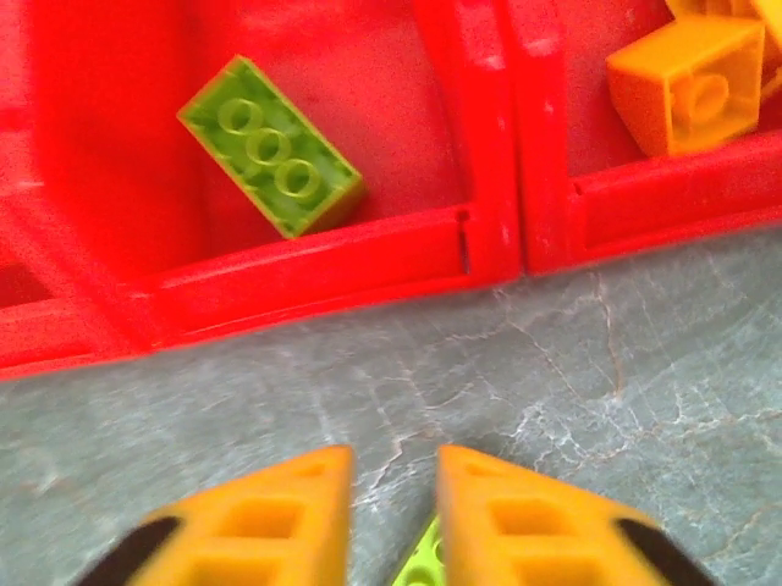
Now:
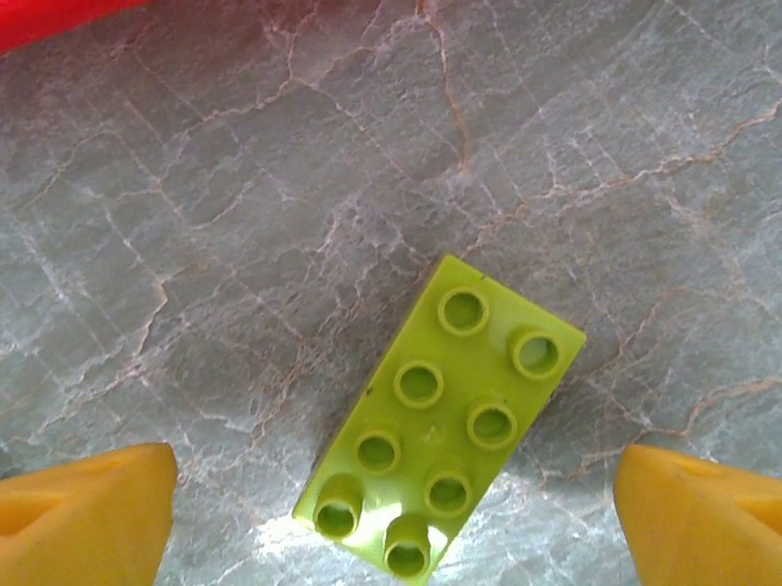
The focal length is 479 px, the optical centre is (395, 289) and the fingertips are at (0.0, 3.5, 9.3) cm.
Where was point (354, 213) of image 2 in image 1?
[539, 414]
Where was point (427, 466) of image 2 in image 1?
out of view
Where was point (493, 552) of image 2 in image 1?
out of view
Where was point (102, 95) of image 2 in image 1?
[383, 314]
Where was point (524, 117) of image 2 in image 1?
[661, 368]
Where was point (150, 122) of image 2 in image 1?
[411, 335]
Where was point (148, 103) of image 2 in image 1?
[411, 323]
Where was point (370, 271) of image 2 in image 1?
[546, 456]
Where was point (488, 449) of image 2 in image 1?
out of view
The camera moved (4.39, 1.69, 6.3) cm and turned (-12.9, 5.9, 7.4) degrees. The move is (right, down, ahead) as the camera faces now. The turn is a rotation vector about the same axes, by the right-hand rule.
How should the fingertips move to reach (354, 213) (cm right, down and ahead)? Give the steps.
Match in image 1: (539, 414)
Lens distortion: small
Corrected for the turn = (539, 414) rotated by (12.9, -5.9, -7.4) degrees = (491, 287)
Disparity in x = 491 − 354 = 137 px
Pixels from centre = 491 − 395 = 96 px
Depth = (focal length × move right − pixels from centre × move ahead) ÷ disparity = (479 × 4.39 − 96 × 6.3) ÷ 137 = (2102.81 − 604.8) ÷ 137 = 1498.01 ÷ 137 = 10.9 cm
Right of the camera = (x − centre x) × depth ÷ focal length = (354 − 395) × 10.9 ÷ 479 = -0.9 cm
Down from the camera = (y − centre y) × depth ÷ focal length = (213 − 289) × 10.9 ÷ 479 = -1.7 cm
From the fingertips = (right, down, depth) − fingertips = (-0.9, -1.7, 10.9) − (0.0, 3.5, 9.3) = (-0.9, -5.2, 1.6) cm
Between the fingers? no
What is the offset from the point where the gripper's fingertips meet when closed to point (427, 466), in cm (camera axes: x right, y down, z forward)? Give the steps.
Match in image 1: out of view, so can't triangulate
Depth ≈ 9.8 cm
Right of the camera = (x − centre x) × depth ÷ focal length = (427 − 395) × 9.8 ÷ 479 = 0.7 cm
Down from the camera = (y − centre y) × depth ÷ focal length = (466 − 289) × 9.8 ÷ 479 = 3.6 cm
From the fingertips = (right, down, depth) − fingertips = (0.7, 3.6, 9.8) − (0.0, 3.5, 9.3) = (0.7, 0.1, 0.5) cm
Between the fingers? yes
